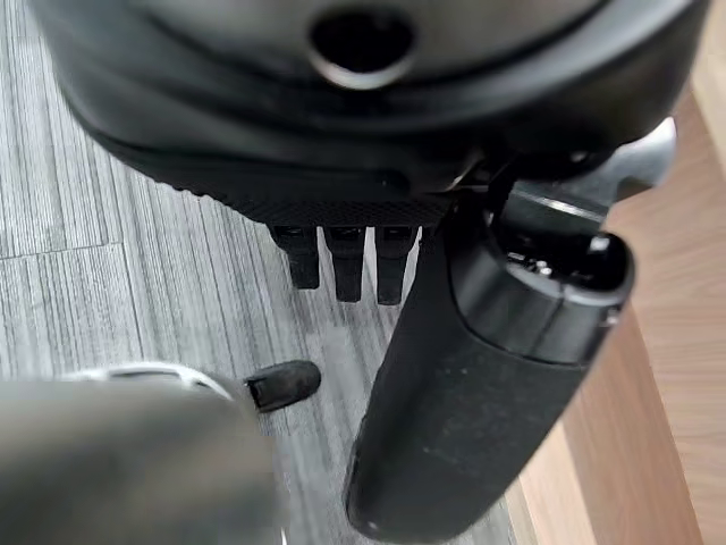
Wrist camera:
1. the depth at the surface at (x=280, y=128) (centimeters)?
About 5 cm.
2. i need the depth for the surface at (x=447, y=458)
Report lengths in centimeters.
About 7 cm.
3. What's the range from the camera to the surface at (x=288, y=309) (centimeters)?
About 55 cm.
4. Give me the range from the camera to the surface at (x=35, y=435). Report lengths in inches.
About 5 in.
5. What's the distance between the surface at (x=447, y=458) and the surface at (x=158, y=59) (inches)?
About 3 in.
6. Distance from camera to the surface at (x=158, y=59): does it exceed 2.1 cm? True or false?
True.
